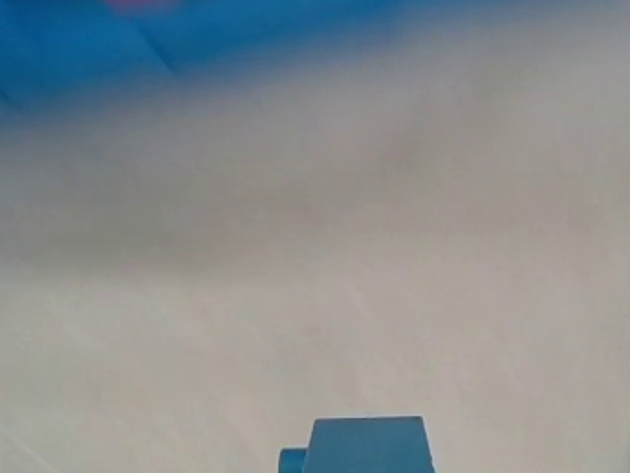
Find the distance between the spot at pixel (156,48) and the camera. About 197 millimeters.
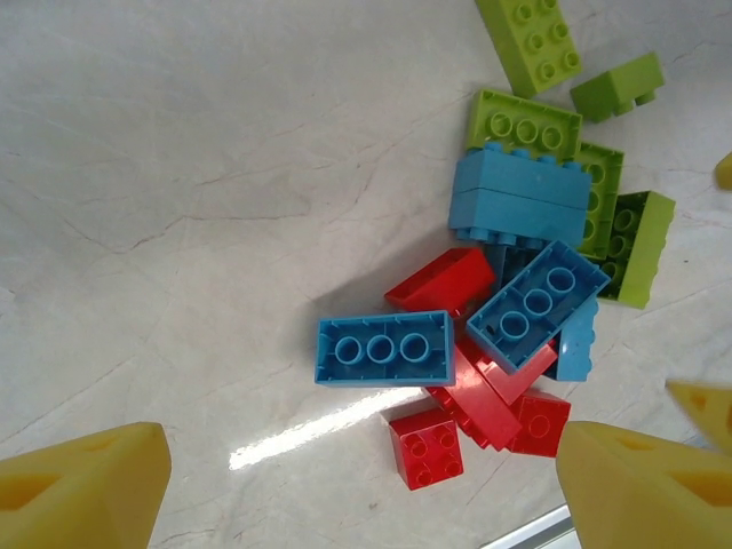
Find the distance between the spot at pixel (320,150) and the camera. About 232 millimeters.
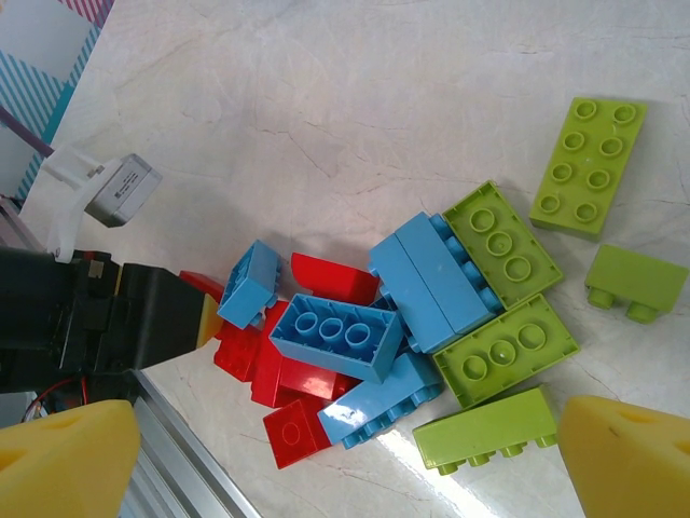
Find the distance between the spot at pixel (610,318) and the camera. About 199 millimeters.
